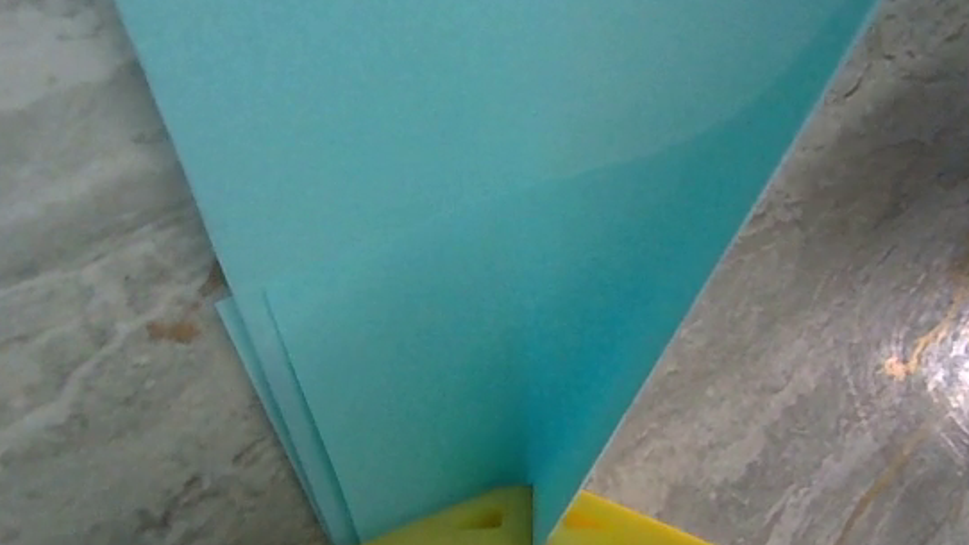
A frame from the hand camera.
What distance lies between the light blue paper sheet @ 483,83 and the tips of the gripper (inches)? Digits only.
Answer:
2.3
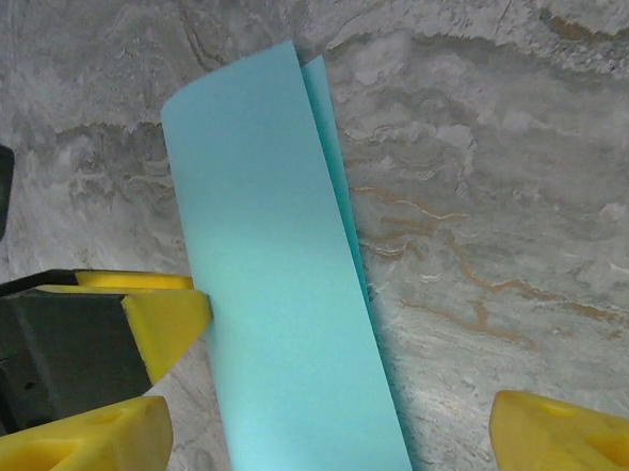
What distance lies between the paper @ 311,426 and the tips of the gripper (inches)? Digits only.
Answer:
3.5
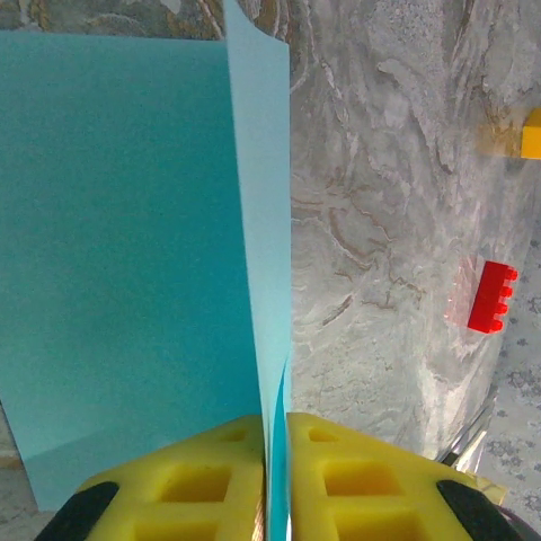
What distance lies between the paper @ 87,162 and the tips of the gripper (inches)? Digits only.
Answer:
2.7
